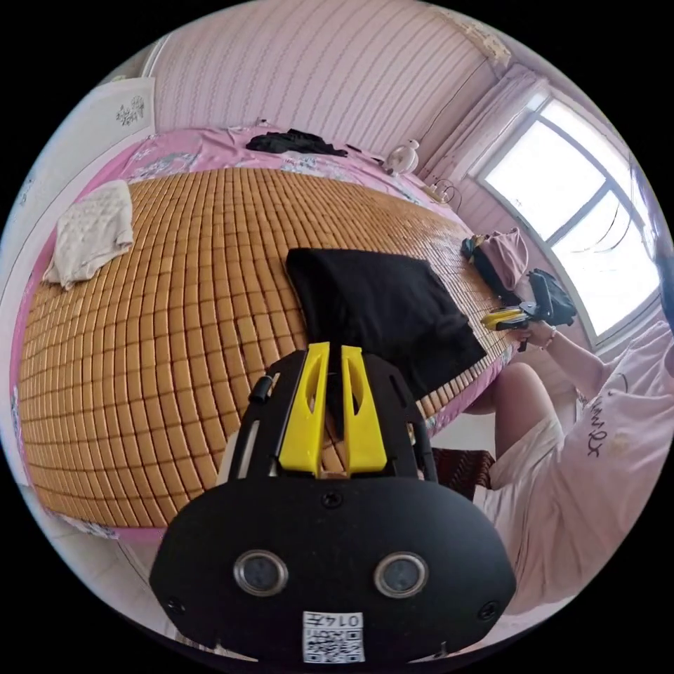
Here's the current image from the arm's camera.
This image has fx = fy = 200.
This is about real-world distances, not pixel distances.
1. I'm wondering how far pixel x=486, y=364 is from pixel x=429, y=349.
Roughly 12.1 inches in a straight line.
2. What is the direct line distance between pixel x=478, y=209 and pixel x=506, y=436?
Around 104.8 inches, point to point.
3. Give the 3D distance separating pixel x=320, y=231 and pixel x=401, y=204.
Close to 30.5 inches.
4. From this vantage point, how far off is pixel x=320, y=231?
Roughly 20.6 inches from the viewpoint.
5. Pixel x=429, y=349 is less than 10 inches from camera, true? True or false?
False
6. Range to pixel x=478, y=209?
The camera is 70.2 inches from pixel x=478, y=209.
